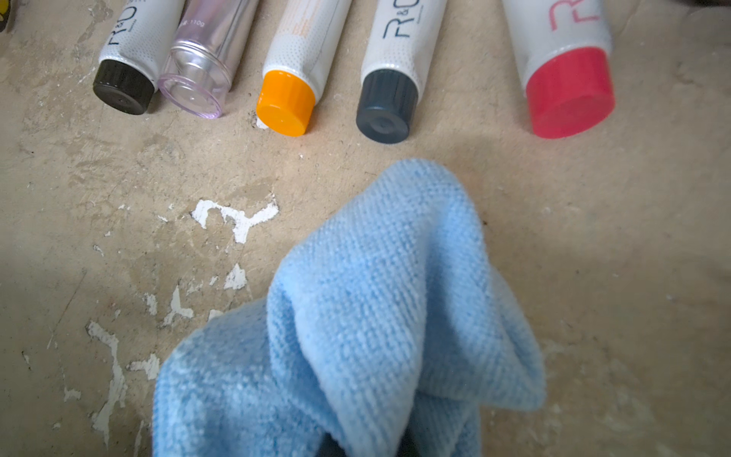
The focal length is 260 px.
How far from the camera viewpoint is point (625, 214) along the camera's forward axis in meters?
0.109

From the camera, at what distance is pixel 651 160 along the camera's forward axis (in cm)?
11.0

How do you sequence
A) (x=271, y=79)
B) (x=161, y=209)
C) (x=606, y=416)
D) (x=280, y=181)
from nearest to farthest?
(x=606, y=416) < (x=271, y=79) < (x=280, y=181) < (x=161, y=209)

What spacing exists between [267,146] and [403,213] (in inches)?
4.85

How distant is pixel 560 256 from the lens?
4.41 inches

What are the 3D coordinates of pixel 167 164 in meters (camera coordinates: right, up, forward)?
(-0.138, 0.042, 0.180)

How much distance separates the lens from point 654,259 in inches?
4.09

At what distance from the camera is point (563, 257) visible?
11.2cm

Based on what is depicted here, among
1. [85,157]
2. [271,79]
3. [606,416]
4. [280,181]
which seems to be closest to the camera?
[606,416]

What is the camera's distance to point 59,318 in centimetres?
18.1

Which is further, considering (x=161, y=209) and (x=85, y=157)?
(x=85, y=157)

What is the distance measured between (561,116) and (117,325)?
0.269 metres

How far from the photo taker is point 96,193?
7.60 inches

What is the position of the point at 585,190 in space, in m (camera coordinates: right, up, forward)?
(0.099, 0.015, 0.114)

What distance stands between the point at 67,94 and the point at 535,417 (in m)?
0.395

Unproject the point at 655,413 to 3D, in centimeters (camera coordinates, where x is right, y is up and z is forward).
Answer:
(11.1, -6.5, 9.6)

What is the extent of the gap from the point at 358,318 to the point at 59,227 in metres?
0.270

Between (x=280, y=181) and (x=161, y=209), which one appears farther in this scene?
(x=161, y=209)

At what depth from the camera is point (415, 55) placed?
4.52 inches

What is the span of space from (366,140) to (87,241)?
216 mm

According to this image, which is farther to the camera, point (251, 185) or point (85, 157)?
point (85, 157)

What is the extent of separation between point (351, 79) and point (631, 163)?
142mm

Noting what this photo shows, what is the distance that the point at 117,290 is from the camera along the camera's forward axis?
17.2cm
